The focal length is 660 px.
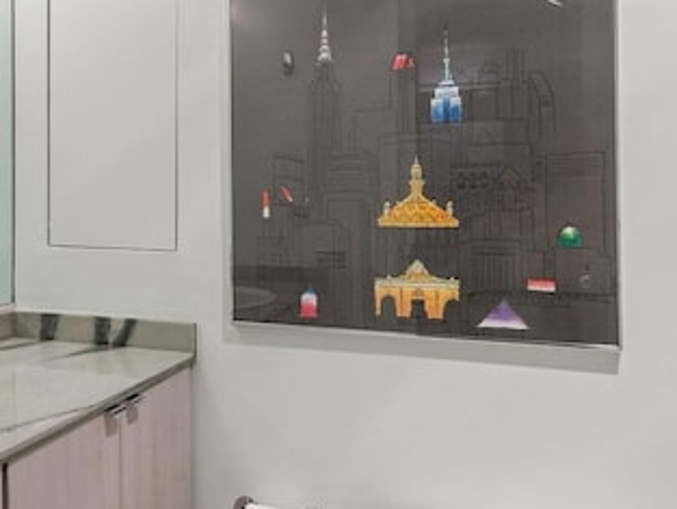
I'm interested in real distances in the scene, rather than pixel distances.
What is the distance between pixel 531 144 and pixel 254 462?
923 millimetres

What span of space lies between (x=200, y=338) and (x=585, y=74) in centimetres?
99

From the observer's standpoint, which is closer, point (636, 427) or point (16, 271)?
point (636, 427)

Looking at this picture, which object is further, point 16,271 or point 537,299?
point 16,271

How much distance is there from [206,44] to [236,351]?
734mm

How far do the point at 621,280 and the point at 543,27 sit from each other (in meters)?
0.51

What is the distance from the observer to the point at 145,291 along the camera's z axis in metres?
1.60

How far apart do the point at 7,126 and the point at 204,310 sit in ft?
2.51

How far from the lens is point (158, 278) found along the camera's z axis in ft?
5.21

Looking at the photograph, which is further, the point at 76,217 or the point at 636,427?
the point at 76,217

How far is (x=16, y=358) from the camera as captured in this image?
1489 millimetres

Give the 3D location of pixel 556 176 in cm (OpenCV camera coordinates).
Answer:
(41, -15, 138)

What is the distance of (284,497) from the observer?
1540 mm

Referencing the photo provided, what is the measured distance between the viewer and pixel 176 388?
4.88 feet

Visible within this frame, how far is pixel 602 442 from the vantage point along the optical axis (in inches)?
55.1

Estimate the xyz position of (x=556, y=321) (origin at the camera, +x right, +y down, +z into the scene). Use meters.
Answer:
(0.41, 0.13, 1.39)

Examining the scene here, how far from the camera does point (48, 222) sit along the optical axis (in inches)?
65.6

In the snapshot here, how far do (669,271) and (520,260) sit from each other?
0.84 feet

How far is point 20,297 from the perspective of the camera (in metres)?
1.70

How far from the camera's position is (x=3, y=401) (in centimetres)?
117

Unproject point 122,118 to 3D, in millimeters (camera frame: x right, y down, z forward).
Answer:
(-547, -345, 1590)
